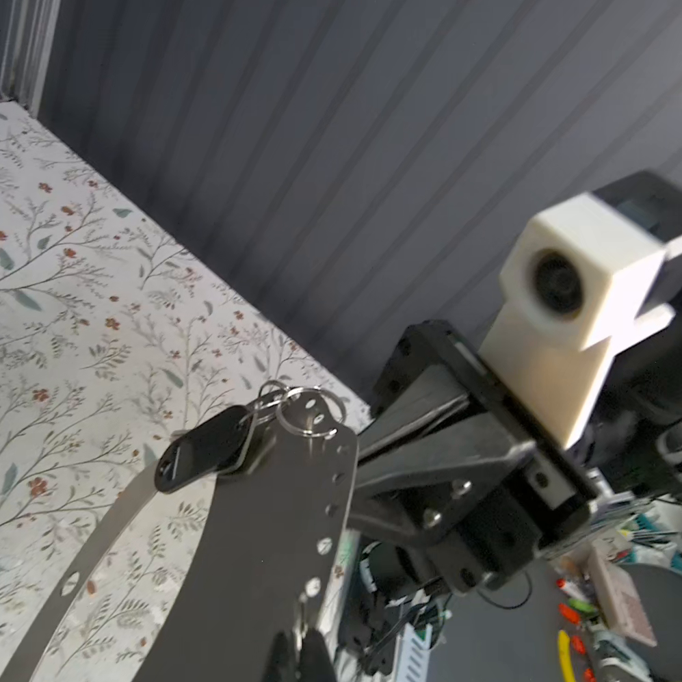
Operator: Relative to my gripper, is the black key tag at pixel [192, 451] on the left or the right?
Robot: left
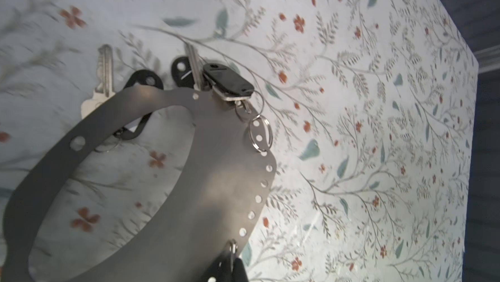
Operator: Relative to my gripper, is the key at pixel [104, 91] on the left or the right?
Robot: left
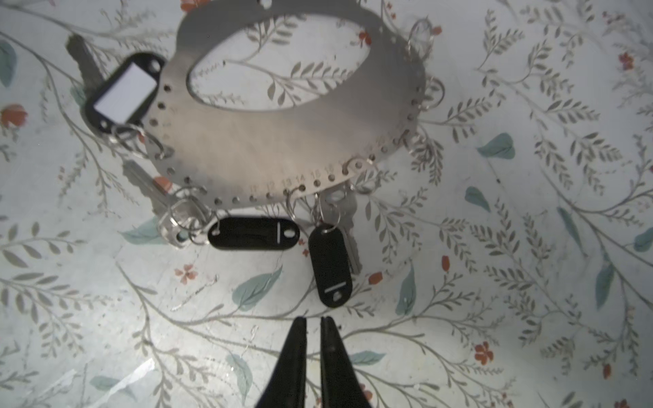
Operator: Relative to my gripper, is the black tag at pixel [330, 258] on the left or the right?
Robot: right
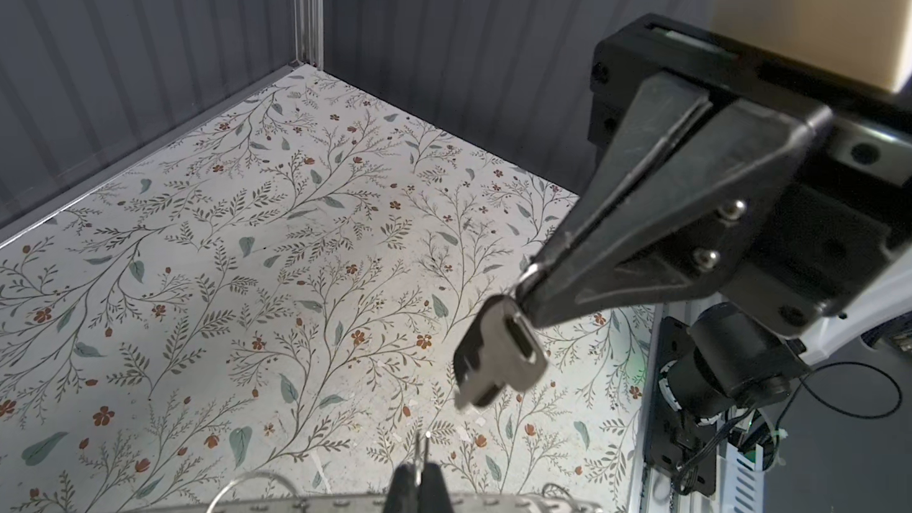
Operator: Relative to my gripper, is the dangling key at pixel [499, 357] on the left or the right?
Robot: right
